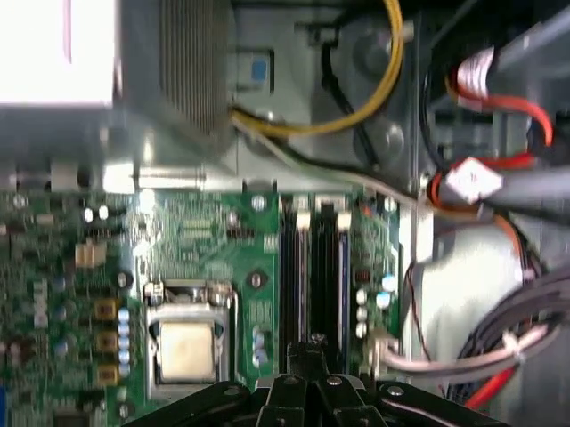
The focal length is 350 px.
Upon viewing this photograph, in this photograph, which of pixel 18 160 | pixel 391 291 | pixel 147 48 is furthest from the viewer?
pixel 391 291

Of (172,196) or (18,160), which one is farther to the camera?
(172,196)

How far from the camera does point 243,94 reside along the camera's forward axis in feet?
0.68

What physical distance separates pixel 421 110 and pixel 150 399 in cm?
20.5

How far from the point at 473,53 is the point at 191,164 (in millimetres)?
122

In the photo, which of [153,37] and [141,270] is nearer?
[153,37]

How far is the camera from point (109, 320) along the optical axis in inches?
7.71

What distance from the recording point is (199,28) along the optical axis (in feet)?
0.36

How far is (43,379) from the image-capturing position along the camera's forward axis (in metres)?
0.20

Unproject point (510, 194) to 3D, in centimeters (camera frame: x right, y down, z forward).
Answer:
(7.8, -0.8, 12.1)

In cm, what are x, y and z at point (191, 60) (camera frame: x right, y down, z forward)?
(-2.6, -4.5, 10.0)

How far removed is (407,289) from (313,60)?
0.15 meters

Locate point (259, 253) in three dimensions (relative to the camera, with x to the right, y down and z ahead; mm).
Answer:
(-14, 20, 198)

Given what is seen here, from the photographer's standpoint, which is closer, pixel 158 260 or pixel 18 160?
pixel 18 160

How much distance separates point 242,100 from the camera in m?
0.21

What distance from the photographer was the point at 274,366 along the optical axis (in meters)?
0.20

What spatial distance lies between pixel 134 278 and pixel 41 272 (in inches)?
2.09

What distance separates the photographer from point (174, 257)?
0.20 metres

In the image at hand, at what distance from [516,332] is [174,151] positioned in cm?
15.5

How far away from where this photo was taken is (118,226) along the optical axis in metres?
0.20

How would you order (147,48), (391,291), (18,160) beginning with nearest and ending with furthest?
(147,48) < (18,160) < (391,291)

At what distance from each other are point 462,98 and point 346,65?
8.1 centimetres

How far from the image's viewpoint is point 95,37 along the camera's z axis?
0.177 ft
